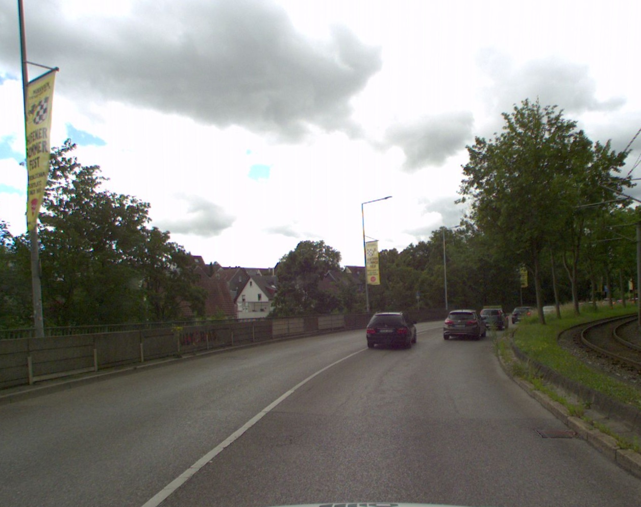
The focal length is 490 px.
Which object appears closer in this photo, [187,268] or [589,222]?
[187,268]

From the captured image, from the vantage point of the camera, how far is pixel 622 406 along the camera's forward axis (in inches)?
229

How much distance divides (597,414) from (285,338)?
1880 centimetres

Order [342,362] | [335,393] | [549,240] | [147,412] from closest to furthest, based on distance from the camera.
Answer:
[147,412]
[335,393]
[342,362]
[549,240]

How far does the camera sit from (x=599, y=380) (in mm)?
7946

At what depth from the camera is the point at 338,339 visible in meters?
25.5

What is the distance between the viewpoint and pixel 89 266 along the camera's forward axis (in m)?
22.3

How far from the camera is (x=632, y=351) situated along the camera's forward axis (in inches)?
633

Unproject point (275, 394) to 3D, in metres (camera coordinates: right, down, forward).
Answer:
(-0.83, 2.67, 9.26)

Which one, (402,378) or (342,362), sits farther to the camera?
(342,362)

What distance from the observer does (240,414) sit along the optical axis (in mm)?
7547

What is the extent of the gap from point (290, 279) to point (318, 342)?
22588 millimetres

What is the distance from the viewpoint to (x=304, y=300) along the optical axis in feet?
175

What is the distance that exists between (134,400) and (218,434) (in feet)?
11.0

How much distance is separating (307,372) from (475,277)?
68.8 m

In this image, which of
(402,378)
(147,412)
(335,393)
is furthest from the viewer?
(402,378)

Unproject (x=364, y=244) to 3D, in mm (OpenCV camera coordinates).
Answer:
(3884, -658, 42328)

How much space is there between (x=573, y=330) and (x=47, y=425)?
26641 millimetres

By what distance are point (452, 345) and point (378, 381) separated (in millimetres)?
10600

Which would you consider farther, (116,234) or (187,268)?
(187,268)

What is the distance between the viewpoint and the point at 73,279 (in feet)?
61.8

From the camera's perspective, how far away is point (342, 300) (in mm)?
45499

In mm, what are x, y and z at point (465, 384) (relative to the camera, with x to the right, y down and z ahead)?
(3134, 2758, 10161)
